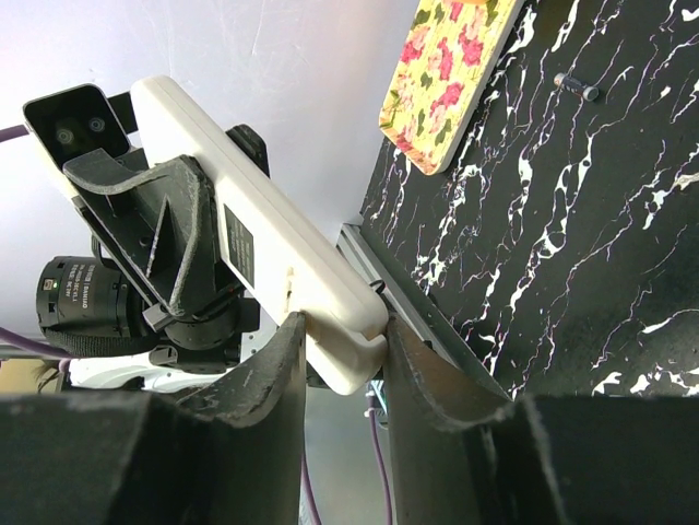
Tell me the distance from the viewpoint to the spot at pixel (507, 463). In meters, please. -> 0.036m
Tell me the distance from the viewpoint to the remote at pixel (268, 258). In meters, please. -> 0.143m
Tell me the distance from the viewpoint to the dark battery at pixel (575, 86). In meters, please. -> 0.338m
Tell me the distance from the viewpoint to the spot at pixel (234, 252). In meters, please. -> 0.164m
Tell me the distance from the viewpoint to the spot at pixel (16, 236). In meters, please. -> 0.643m
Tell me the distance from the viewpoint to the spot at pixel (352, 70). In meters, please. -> 0.633m
